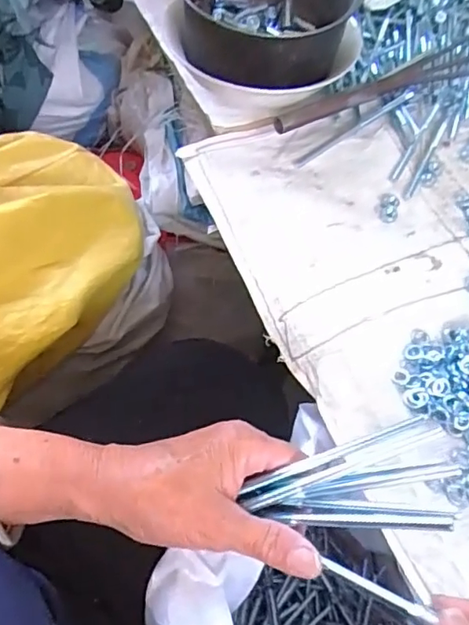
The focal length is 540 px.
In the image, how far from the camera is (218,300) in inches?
30.13

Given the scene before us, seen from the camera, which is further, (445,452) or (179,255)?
(179,255)

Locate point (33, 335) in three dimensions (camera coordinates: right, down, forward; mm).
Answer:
(-173, 20, 450)

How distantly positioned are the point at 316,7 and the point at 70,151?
314 mm

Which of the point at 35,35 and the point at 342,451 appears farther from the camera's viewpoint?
the point at 35,35

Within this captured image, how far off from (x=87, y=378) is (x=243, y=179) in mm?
431

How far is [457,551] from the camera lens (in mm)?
362

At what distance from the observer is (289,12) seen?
1.832 ft

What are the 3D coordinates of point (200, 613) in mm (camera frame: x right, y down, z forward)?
(-26, 226, 407)

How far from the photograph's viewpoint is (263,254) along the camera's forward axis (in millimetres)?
451

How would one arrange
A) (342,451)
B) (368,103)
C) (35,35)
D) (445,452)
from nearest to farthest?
(342,451), (445,452), (368,103), (35,35)

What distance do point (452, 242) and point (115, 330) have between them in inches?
13.71

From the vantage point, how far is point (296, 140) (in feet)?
1.741

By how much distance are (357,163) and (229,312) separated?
12.32 inches

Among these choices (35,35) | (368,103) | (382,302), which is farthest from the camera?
(35,35)

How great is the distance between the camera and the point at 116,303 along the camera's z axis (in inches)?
23.06

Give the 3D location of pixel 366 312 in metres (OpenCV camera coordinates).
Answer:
(0.104, -0.001, 0.436)

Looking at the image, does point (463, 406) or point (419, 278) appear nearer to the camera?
point (463, 406)

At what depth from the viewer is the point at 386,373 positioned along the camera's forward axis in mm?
415

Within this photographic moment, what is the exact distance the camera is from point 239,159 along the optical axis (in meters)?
0.512

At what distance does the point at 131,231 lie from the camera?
57.3 cm

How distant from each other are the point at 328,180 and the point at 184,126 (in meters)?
0.272

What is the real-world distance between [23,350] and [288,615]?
0.443 m
